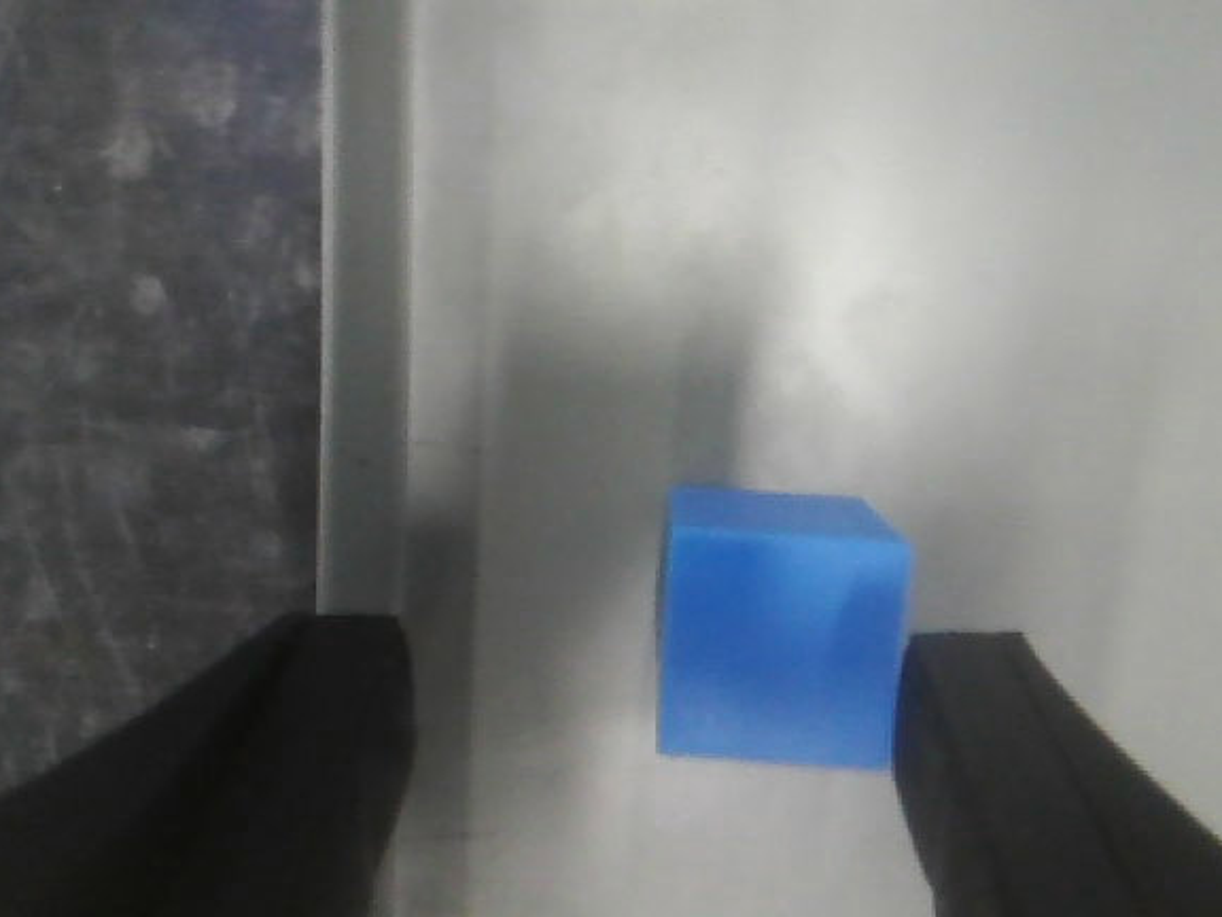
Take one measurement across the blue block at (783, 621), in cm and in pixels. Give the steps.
Actual size: about 4.3 cm
Endpoints: (772, 763), (793, 494)
Apparent size = sqrt((793 - 772)^2 + (763 - 494)^2) = 270 px
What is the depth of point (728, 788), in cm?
18.8
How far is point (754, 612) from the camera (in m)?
0.15
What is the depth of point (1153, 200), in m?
0.17
